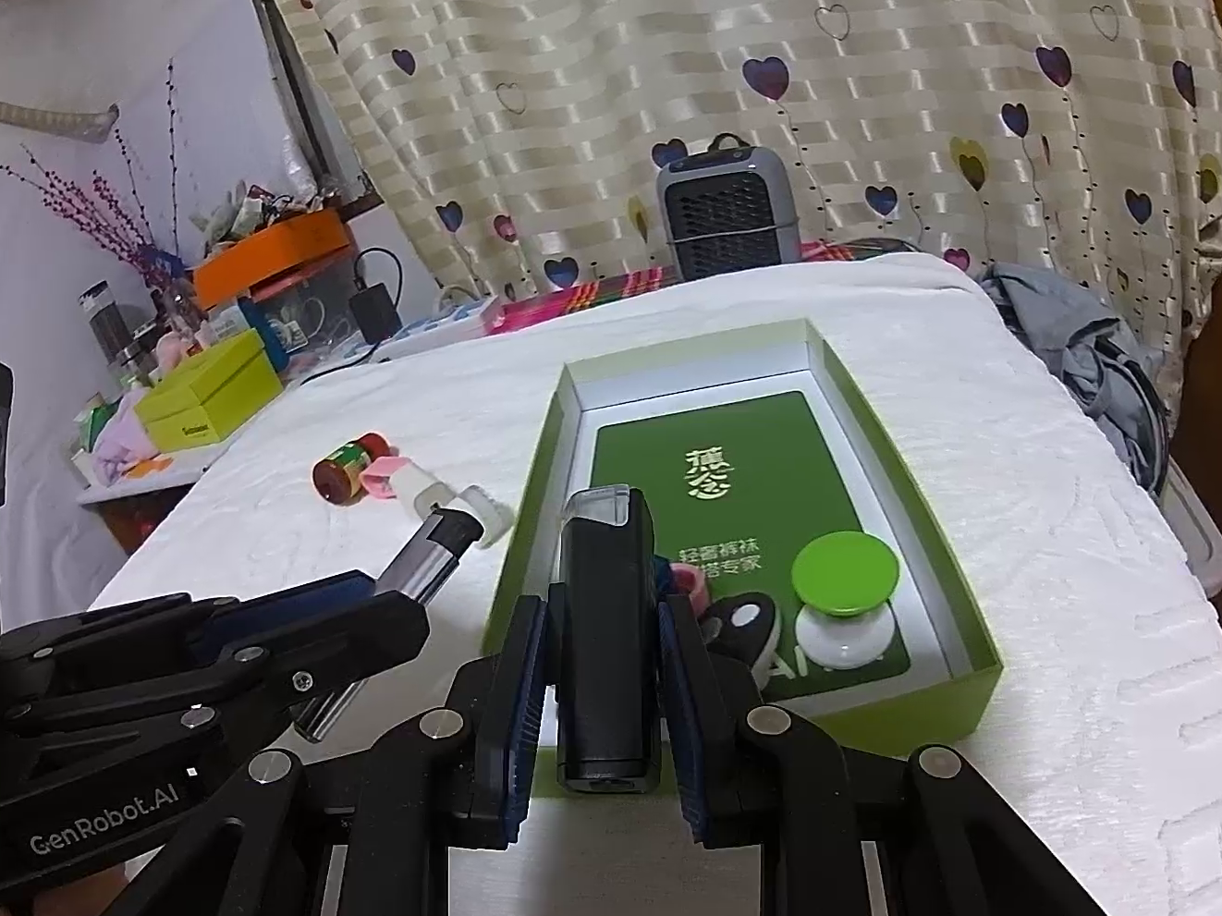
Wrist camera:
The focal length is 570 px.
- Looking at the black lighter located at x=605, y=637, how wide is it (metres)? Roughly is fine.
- Maybe 0.02 m.
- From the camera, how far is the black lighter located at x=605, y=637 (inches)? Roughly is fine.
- Around 4 in.
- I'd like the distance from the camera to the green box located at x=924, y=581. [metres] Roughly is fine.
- It's roughly 0.17 m from the lens.
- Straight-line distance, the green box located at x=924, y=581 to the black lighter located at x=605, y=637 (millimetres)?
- About 124 mm, straight-line.
